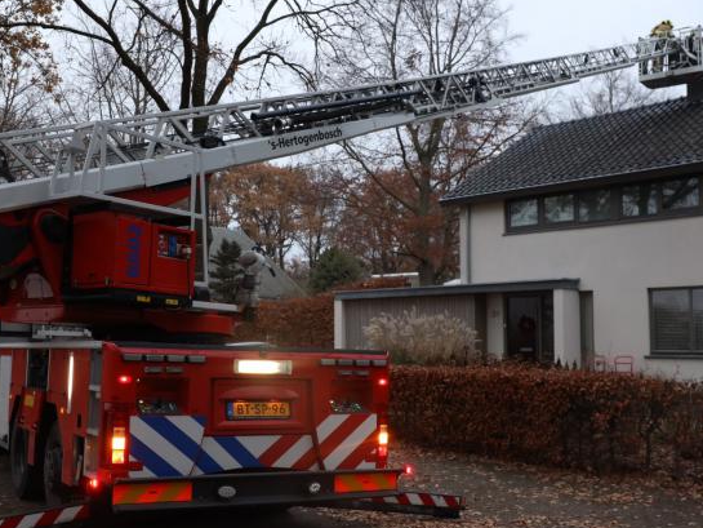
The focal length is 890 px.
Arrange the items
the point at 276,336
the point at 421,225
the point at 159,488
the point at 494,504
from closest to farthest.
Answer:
the point at 159,488 < the point at 494,504 < the point at 276,336 < the point at 421,225

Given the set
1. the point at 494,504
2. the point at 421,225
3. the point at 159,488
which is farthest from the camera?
the point at 421,225

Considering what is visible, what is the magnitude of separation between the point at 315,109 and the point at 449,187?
25.8 meters

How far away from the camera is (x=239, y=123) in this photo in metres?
10.8

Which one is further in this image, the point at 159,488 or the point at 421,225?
the point at 421,225

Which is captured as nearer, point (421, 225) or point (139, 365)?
point (139, 365)

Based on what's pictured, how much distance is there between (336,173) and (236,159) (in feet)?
91.0

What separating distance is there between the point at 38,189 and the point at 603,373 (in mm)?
6729

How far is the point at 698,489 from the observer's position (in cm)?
955

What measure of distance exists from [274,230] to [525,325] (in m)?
39.3

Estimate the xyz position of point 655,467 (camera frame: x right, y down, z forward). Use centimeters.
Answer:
(334, 225, 1011)

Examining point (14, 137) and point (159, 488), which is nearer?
point (159, 488)

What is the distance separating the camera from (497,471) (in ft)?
36.1

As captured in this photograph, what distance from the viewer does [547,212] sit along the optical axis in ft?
68.3

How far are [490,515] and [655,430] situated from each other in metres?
2.40

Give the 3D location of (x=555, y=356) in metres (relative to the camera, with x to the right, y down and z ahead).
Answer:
(4.32, 1.98, 19.37)

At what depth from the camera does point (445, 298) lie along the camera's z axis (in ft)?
70.1

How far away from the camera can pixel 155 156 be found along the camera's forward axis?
9403 mm

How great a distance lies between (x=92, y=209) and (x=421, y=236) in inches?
1125

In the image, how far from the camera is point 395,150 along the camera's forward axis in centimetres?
3556

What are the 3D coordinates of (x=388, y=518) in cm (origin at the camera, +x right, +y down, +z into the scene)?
(36, 245, 866)

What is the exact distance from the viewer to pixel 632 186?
19.4 meters

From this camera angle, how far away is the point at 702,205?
60.1 ft
